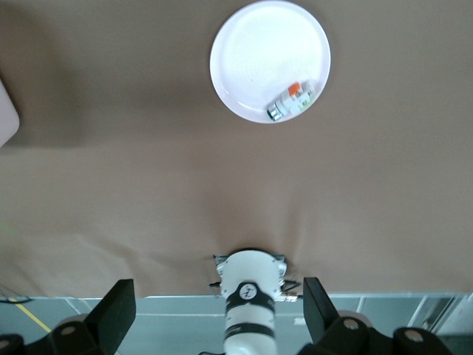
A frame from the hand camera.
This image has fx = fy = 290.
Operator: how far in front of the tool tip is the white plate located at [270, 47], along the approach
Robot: About 0.299 metres
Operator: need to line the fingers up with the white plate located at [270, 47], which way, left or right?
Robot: Right
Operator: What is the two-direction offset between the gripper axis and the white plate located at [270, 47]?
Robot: Right: 0.063 metres, then up: 0.227 metres
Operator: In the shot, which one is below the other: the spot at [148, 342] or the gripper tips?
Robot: The spot at [148, 342]
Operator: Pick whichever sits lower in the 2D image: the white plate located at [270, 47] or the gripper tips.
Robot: The gripper tips
